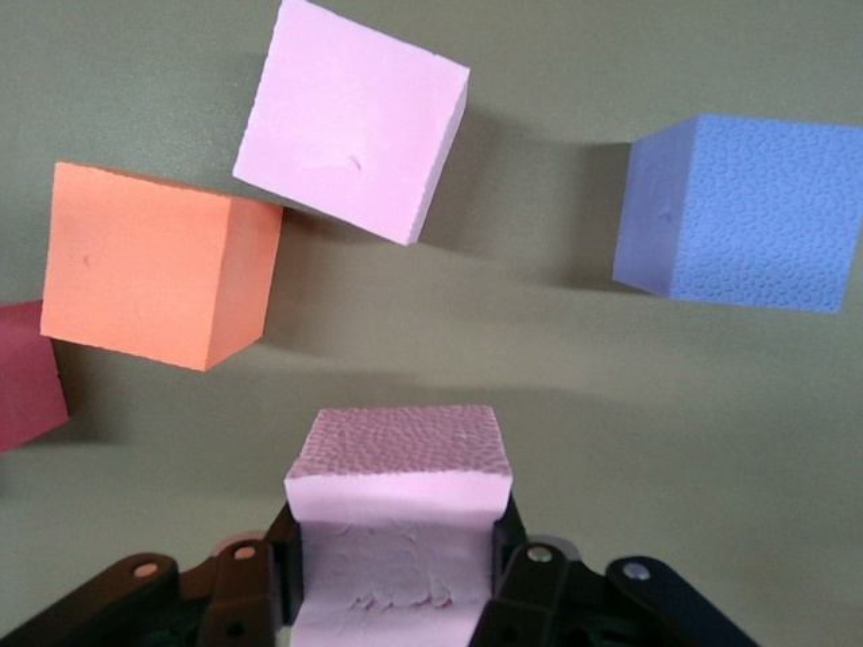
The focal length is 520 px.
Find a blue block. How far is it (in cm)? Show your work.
Position in the image: (745, 205)
Endpoints: (732, 304), (749, 117)
Apparent size = √((749 − 732)² + (304 − 117)²) = 188 px
Physical size ≈ 6.1 cm
Distance = focal length × physical size ÷ apparent size = 520 × 6.1 ÷ 188 = 16.9 cm
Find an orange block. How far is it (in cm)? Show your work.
Position in the image: (159, 272)
Endpoints: (140, 355), (171, 182)
Apparent size = √((171 − 140)² + (355 − 182)²) = 176 px
Physical size ≈ 6.1 cm
Distance = focal length × physical size ÷ apparent size = 520 × 6.1 ÷ 176 = 18.0 cm
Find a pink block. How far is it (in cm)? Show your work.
Position in the image: (358, 111)
Endpoints: (314, 207), (384, 35)
Apparent size = √((384 − 314)² + (207 − 35)²) = 186 px
Physical size ≈ 5.8 cm
Distance = focal length × physical size ÷ apparent size = 520 × 5.8 ÷ 186 = 16.2 cm
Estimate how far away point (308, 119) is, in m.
0.168
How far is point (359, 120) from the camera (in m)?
0.168
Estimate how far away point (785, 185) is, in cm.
17.1
